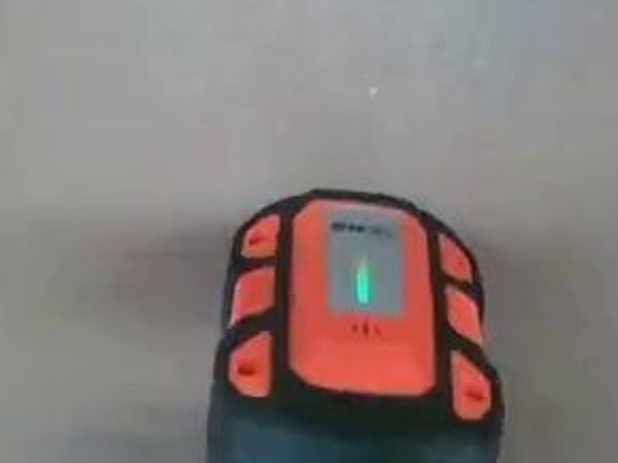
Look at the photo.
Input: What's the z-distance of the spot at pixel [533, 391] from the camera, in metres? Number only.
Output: 0.266
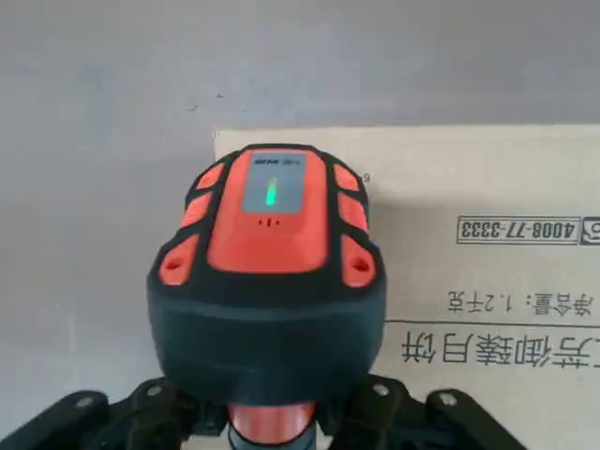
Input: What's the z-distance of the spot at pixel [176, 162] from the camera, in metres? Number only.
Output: 0.436
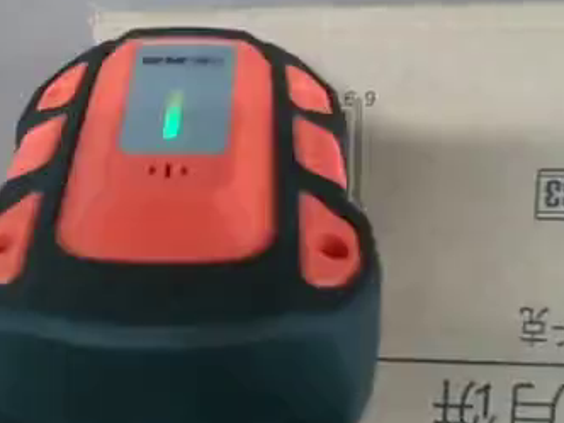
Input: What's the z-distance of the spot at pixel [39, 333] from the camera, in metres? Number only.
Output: 0.075
